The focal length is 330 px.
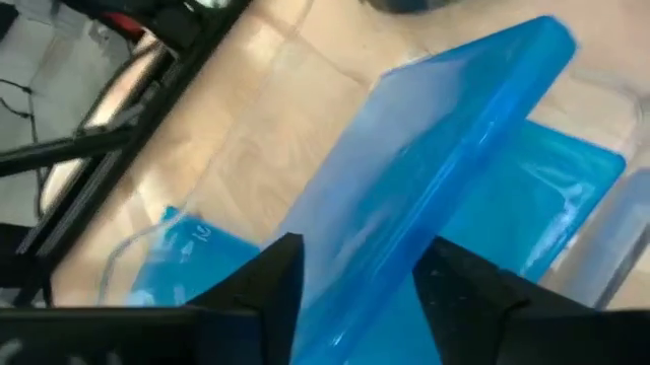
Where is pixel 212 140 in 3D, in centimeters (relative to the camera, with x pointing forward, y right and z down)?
(32.6, -11.3, -4.4)

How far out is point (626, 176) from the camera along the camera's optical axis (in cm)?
15.3

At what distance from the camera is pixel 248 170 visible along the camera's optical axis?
11.32 inches

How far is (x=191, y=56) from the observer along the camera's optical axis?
1.188 ft

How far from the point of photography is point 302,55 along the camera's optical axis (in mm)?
293

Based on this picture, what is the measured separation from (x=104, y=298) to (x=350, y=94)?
13.07 inches

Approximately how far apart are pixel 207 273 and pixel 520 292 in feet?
0.794

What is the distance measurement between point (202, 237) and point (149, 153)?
0.168 meters

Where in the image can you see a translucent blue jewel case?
(447, 172)

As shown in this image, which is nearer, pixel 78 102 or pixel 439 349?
pixel 439 349

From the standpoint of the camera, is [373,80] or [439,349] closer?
[439,349]

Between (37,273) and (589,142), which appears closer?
(589,142)

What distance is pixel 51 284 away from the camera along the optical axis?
41.3 centimetres

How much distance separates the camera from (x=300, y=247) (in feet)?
0.296

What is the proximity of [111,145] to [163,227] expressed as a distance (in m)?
0.129

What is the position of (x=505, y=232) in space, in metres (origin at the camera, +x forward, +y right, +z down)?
(0.162, 0.089, 0.024)

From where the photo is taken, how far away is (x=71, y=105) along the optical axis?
2815mm

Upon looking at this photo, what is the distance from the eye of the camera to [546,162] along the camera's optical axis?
0.532 ft
